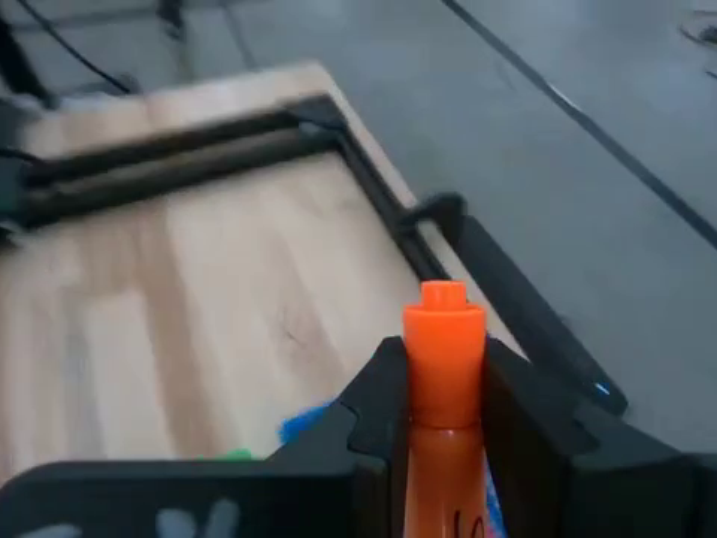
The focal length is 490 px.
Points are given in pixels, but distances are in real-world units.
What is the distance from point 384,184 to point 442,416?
1.341ft

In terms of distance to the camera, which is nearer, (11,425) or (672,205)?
(11,425)

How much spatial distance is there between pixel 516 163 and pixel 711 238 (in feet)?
2.428

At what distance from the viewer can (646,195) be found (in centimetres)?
174.5

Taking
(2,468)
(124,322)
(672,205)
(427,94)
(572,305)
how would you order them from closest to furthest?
(2,468)
(124,322)
(572,305)
(672,205)
(427,94)

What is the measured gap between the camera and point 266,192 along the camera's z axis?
50.0 cm

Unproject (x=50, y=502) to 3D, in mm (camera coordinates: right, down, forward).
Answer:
(-23, 18, 38)

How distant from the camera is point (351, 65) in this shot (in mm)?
2251

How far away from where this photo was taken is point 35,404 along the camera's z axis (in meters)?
0.366

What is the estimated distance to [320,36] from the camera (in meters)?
2.406

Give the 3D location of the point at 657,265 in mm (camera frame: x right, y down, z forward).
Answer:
(1001, -12, 1542)

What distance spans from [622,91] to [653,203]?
74.9 cm

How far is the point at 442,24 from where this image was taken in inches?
98.75

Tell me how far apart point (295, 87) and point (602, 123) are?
1.845 meters

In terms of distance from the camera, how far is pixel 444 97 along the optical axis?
2104 mm

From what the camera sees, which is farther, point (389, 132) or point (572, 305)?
point (389, 132)

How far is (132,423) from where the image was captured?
358 mm
